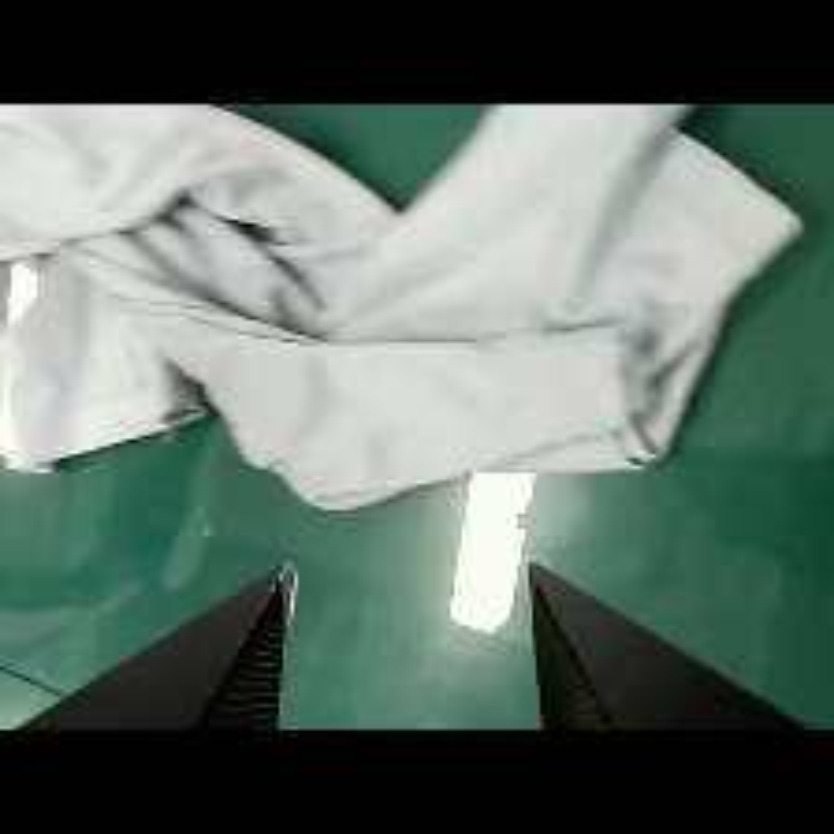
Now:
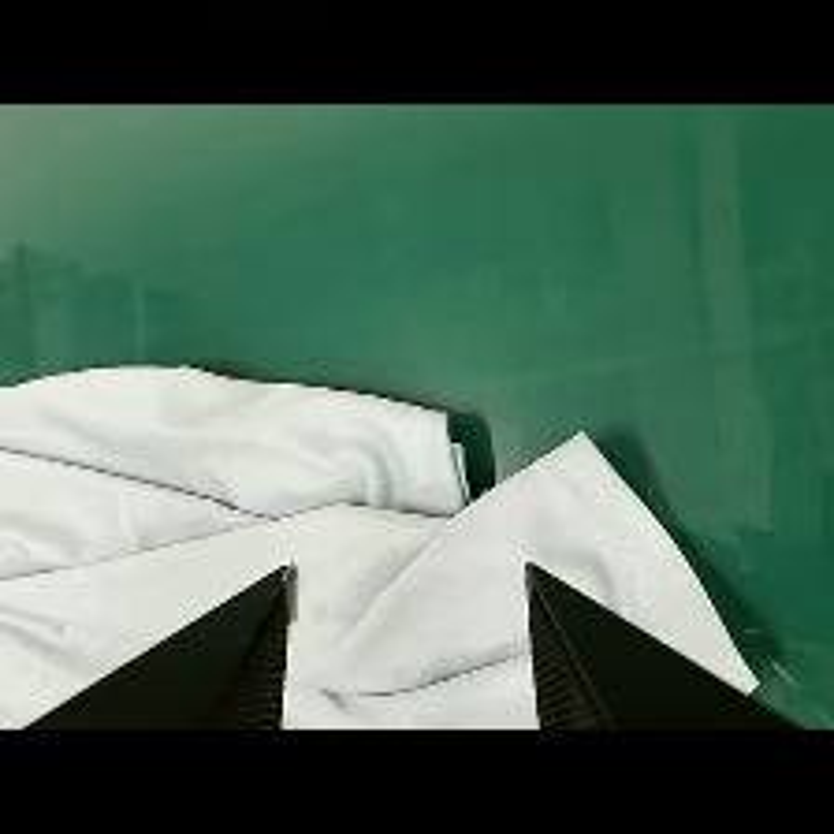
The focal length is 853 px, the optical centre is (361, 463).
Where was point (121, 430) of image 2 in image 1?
out of view
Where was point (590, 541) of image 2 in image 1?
out of view
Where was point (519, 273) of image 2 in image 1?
out of view
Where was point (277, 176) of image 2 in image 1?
out of view
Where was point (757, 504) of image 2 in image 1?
out of view
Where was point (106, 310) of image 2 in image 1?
out of view
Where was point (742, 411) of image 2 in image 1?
out of view
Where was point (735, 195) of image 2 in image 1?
out of view
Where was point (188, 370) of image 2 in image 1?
out of view
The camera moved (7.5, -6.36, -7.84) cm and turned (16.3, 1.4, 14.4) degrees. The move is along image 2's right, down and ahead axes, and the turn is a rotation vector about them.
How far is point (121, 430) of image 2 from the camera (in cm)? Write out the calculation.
In image 1: out of view, so can't triangulate
Estimated depth ≈ 42.7 cm
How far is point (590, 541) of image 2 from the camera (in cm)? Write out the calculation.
In image 1: out of view, so can't triangulate
Estimated depth ≈ 33.2 cm
